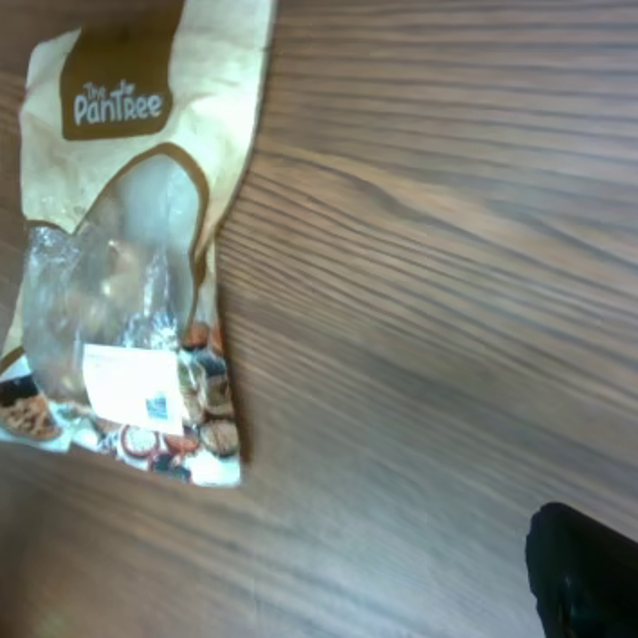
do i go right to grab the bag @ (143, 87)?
No.

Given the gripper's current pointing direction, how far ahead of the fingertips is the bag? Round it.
About 22 centimetres along the axis.

